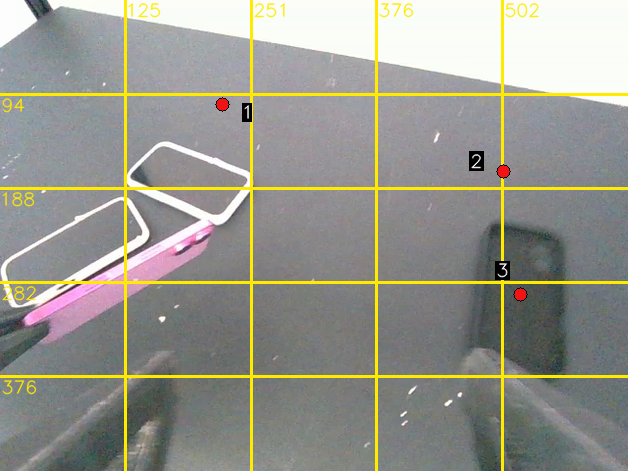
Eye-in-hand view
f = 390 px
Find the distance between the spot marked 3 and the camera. around 0.364 metres
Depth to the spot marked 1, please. around 0.554 metres
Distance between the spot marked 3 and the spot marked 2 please around 0.158 metres
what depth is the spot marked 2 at around 0.446 metres
